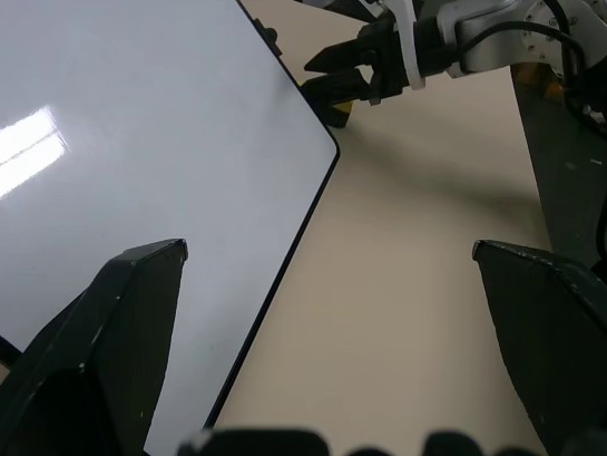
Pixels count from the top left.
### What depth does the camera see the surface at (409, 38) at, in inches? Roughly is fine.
I'd say 13 inches.

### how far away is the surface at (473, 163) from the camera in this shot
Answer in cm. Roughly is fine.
Maybe 42 centimeters.

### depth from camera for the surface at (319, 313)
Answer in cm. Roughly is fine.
Depth: 26 centimeters.

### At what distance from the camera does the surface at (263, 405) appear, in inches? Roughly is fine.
8 inches.

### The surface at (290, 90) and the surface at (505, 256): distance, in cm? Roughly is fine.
Roughly 27 centimeters.

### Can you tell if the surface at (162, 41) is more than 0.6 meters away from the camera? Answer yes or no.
No.

